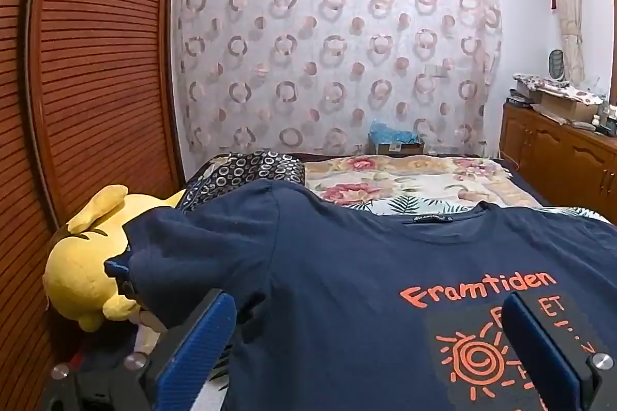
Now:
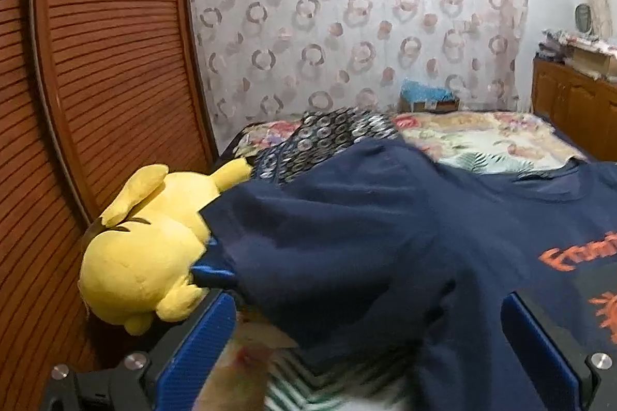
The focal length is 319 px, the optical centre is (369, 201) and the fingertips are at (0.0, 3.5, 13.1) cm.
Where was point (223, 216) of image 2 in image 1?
[138, 230]
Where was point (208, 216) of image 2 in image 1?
[128, 229]
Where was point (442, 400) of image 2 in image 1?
[239, 385]
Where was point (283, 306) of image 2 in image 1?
[154, 297]
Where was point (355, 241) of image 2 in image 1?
[207, 257]
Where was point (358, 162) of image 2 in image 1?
[245, 198]
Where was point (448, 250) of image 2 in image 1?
[270, 272]
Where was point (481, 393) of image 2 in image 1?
[282, 392]
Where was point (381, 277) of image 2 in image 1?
[214, 285]
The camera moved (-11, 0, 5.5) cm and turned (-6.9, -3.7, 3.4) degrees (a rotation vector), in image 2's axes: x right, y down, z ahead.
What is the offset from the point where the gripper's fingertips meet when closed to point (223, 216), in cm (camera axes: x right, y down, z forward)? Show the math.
Same point in image 1: (138, 230)
Lens distortion: too large to triangulate
Depth: about 23.2 cm
Right of the camera: about -11.5 cm
Down from the camera: about 1.2 cm
Offset = (right, down, depth) - fingertips = (-11.5, 1.2, 23.2) - (0.0, 3.5, 13.1) = (-11.5, -2.3, 10.1) cm
If I closed now, would that point be between the fingertips? no
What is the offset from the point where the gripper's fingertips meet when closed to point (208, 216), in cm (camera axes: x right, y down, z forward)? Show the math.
Same point in image 1: (128, 229)
Lens distortion: too large to triangulate
Depth: about 23.5 cm
Right of the camera: about -13.1 cm
Down from the camera: about 1.2 cm
Offset = (right, down, depth) - fingertips = (-13.1, 1.2, 23.5) - (0.0, 3.5, 13.1) = (-13.1, -2.3, 10.4) cm
If I closed now, would that point be between the fingertips? no
